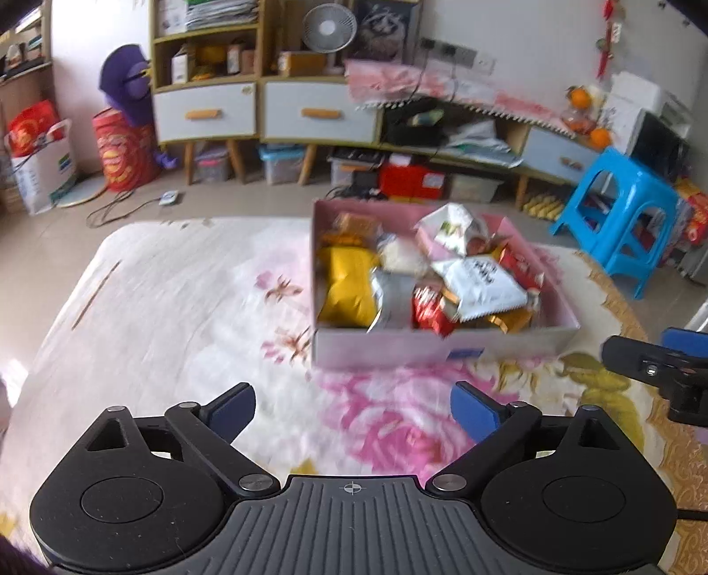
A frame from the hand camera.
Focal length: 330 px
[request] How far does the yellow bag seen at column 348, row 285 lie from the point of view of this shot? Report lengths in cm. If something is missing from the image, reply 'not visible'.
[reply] 27.2 centimeters
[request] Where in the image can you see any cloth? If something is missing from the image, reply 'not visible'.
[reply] column 177, row 309
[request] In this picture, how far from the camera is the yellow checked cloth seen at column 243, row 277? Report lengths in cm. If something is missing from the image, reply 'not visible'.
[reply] not visible
